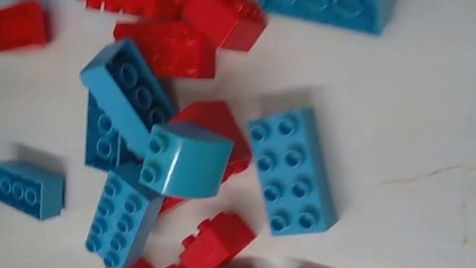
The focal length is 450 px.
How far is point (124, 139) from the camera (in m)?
0.286
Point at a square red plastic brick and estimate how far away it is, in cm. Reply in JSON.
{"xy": [19, 24], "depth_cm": 32.5}
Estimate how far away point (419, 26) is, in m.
0.206
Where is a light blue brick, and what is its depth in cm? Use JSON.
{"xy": [32, 189], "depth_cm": 34.2}
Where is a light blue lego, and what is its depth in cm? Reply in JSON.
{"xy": [283, 139], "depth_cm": 22.9}
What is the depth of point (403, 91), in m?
0.214
